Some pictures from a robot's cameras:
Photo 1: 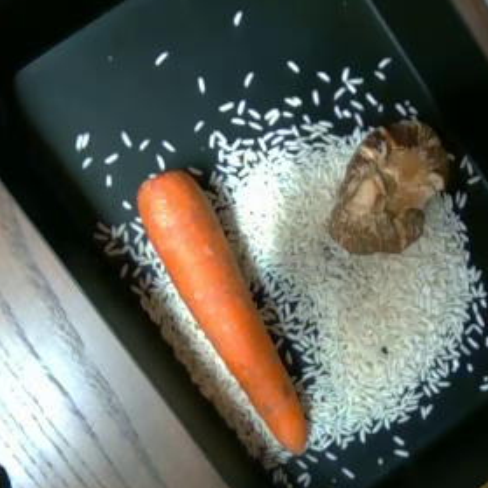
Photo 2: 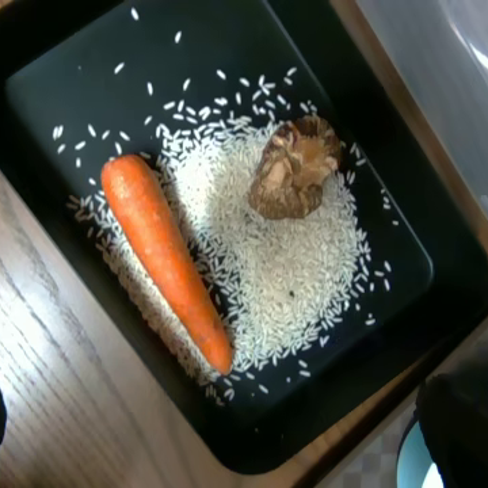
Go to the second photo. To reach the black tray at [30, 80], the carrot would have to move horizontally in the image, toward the left.
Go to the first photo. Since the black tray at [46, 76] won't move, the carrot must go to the left in the image to meet it.
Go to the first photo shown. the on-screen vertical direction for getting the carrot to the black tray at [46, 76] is up
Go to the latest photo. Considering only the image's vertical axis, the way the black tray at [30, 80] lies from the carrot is up.
